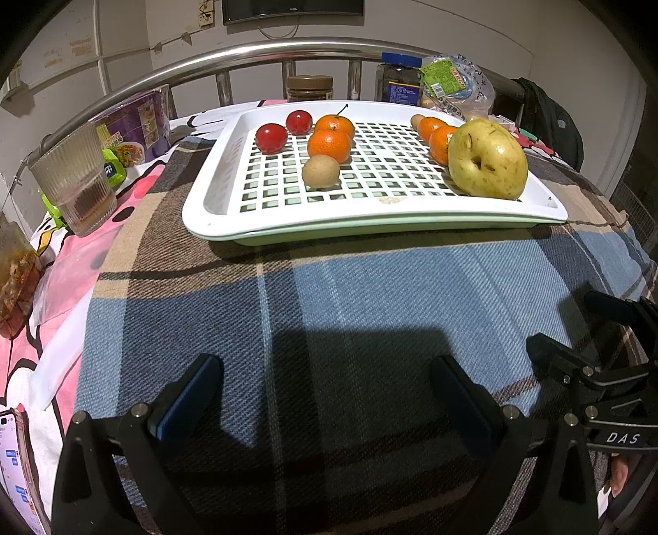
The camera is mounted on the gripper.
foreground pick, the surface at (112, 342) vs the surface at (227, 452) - The surface at (227, 452)
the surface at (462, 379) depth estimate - 83 mm
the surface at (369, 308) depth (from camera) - 130 mm
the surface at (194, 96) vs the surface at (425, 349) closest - The surface at (425, 349)
